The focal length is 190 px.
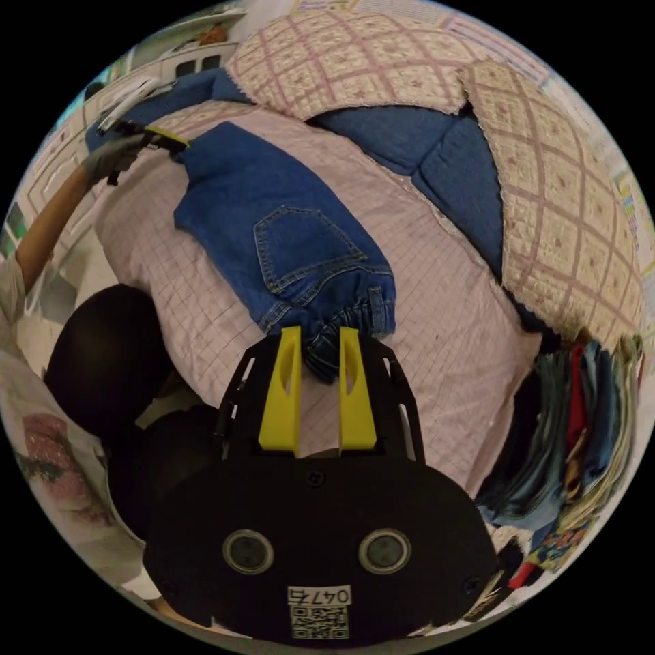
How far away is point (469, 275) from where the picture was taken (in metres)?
0.39

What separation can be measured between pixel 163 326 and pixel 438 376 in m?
0.46

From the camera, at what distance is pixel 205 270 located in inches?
9.25

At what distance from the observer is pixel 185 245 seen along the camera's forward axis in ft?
0.76

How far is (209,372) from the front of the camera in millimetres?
224

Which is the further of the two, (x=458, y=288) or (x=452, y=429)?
(x=458, y=288)

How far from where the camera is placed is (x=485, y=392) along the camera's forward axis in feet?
1.11

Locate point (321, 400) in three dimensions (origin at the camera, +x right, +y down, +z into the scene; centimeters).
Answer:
(-1.0, 9.3, 24.8)

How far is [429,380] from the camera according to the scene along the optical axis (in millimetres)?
295

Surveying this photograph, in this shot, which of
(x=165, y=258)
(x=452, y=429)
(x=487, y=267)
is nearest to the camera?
(x=165, y=258)

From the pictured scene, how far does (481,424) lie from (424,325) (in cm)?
28.2

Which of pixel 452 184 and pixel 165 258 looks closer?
pixel 165 258

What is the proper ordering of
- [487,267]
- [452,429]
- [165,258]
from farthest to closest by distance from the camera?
1. [487,267]
2. [452,429]
3. [165,258]

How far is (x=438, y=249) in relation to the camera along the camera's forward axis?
382mm

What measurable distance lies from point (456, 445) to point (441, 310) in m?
0.28

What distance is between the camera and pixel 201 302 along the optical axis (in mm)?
228

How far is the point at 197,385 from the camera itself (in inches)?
8.91

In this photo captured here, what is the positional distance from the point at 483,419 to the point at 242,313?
0.53m

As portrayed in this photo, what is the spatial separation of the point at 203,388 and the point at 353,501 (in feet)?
0.86

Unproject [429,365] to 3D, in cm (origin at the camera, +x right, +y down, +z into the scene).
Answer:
(17.6, 5.8, 30.2)

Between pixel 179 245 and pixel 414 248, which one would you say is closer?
pixel 179 245

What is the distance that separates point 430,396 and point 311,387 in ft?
0.67

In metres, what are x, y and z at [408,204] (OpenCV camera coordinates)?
(0.194, -0.309, 0.380)
